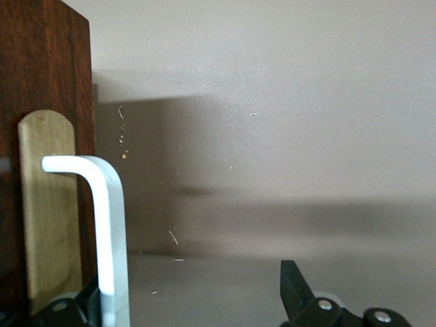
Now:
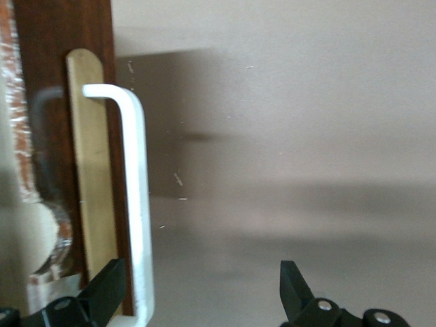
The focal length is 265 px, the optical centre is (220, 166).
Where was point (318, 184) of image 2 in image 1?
[334, 243]
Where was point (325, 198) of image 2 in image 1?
[343, 259]
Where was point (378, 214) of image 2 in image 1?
[405, 277]
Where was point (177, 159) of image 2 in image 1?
[172, 214]
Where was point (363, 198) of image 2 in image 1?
[386, 259]
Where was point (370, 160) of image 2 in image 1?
[391, 216]
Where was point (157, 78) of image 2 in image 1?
[150, 125]
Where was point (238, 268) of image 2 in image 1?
out of view
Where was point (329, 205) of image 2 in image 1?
[348, 267]
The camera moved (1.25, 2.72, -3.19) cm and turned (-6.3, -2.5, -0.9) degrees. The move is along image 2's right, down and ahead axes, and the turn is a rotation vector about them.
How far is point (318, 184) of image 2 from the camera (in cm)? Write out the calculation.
Same point in image 1: (334, 243)
Lens distortion: small
Corrected for the turn = (334, 243) rotated by (6.3, 2.5, 0.9) degrees = (344, 215)
Shift in y = 215 - 184 = 31 px
Pixels from centre = 215 - 166 = 49 px
Depth = (focal length · move down - pixels from centre · move ahead) / shift = (265 · 2.72 - 49 · (-3.19)) / 31 = (720.8 - (-156.31)) / 31 = 877.11 / 31 = 28.3 cm
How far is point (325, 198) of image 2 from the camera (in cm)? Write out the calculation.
Same point in image 1: (343, 259)
Lens distortion: small
Corrected for the turn = (343, 259) rotated by (6.3, 2.5, 0.9) degrees = (352, 231)
Shift in y = 231 - 198 = 33 px
Pixels from centre = 231 - 166 = 65 px
Depth = (focal length · move down - pixels from centre · move ahead) / shift = (265 · 2.72 - 65 · (-3.19)) / 33 = (720.8 - (-207.35)) / 33 = 928.15 / 33 = 28.1 cm
